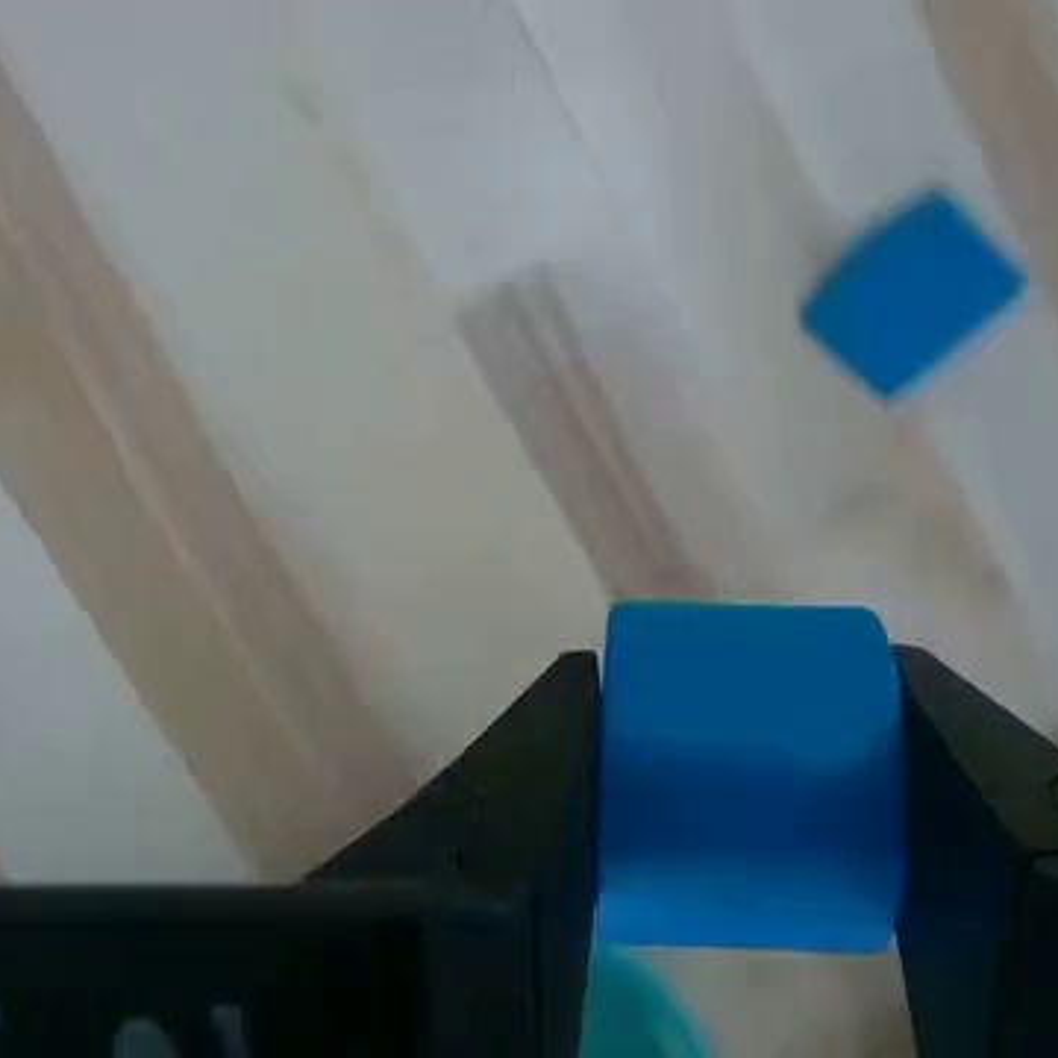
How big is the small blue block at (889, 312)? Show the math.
Physical size ≈ 4.5 cm
Edges: (841, 357), (977, 231)
Apparent size = √((977 - 841)² + (357 - 231)²) = 185 px
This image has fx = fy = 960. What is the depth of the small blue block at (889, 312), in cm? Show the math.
Depth = focal length · physical size / apparent size = 960 · 4.5 / 185 = 23.4 cm
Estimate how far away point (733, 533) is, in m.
0.22
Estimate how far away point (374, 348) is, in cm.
19.7
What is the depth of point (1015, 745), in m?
0.08
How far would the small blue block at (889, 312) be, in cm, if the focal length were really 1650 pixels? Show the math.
Depth = focal length · physical size / apparent size = 1650 · 4.5 / 185 = 40.1 cm
